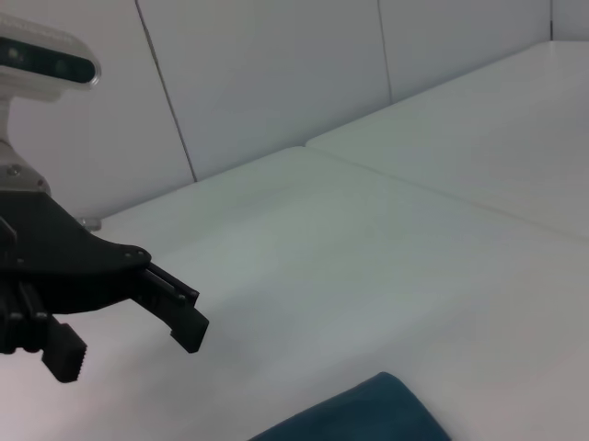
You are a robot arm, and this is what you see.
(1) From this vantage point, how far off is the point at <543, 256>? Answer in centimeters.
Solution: 47.1 cm.
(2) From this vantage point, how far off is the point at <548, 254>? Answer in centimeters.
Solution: 47.4 cm.
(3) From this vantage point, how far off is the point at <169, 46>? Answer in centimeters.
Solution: 79.7 cm.
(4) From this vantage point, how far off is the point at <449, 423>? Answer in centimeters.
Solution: 33.9 cm.
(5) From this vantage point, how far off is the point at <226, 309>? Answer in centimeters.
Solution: 51.1 cm.
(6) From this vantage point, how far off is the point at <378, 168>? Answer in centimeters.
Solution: 73.4 cm.
